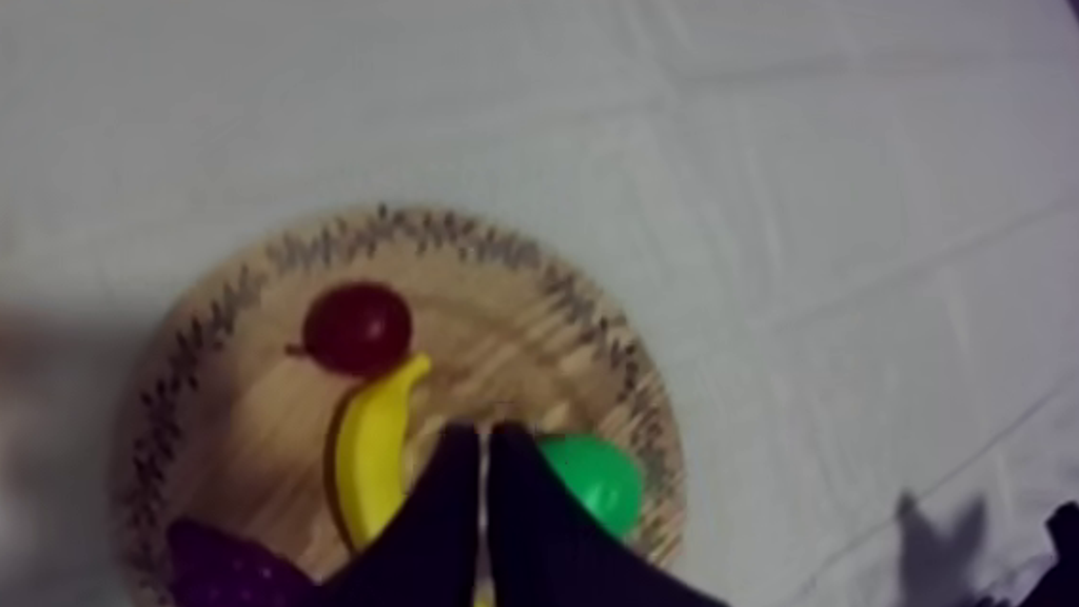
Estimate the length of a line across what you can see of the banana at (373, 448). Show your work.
Real size ≈ 3.4 cm
Edges: (338, 441), (403, 454)
Size in pixels = √((403 − 338)² + (454 − 441)²) = 66 px
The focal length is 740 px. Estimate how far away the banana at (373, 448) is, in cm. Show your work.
Distance = focal length × real size ÷ size in pixels = 740 × 3.4 ÷ 66 = 38.1 cm
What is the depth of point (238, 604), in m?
0.318
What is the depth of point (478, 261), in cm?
42.2
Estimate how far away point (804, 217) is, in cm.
49.9
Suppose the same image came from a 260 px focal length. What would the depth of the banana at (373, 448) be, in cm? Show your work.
Distance = focal length × real size ÷ size in pixels = 260 × 3.4 ÷ 66 = 13.4 cm
